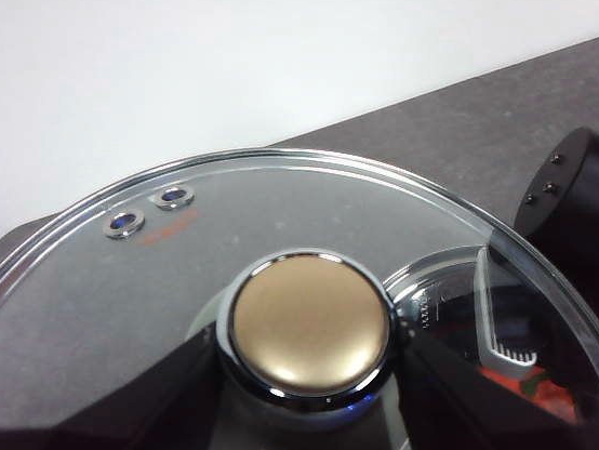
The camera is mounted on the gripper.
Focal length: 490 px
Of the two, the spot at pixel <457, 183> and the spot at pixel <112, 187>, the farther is the spot at pixel <457, 183>.
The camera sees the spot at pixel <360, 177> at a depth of 0.200 m.
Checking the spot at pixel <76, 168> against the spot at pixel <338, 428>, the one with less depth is the spot at pixel <338, 428>.
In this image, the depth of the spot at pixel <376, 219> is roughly 0.184 m.
